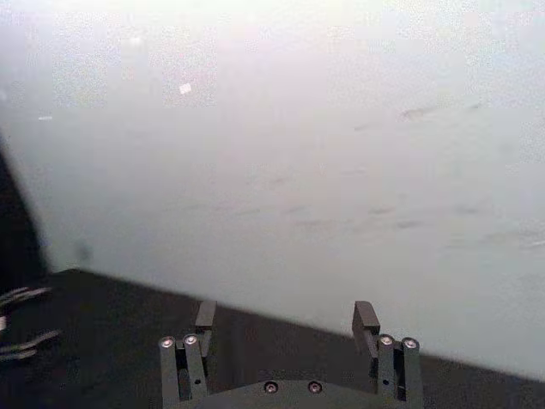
The surface at <382, 186> lies at a distance from the surface at <518, 43> of about 17.1 cm.
The range from the camera to the surface at <382, 186> is 37.7 cm.
Between the surface at <316, 184> and the surface at <408, 90>, the one closer to the camera is the surface at <408, 90>.
Seen from the camera, the surface at <174, 216> lies further off than the surface at <518, 43> by about 31.8 cm.
The camera sees the surface at <506, 247> at a depth of 33.1 cm.
From the lens, the surface at <352, 162> is about 38.6 cm away.
